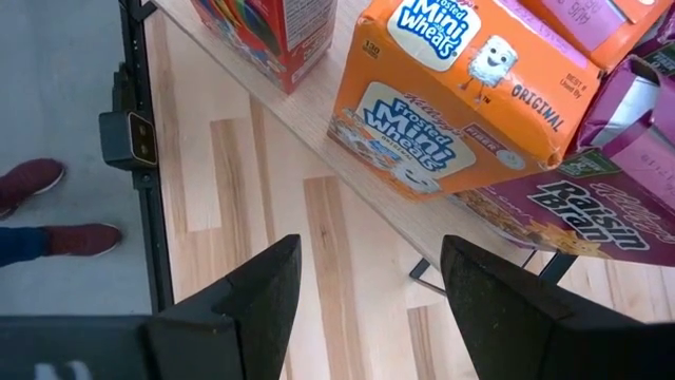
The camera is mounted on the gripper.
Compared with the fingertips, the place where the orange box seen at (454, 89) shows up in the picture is higher.
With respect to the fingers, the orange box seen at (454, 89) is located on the right.
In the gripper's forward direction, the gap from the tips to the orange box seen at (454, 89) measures 0.7 centimetres.
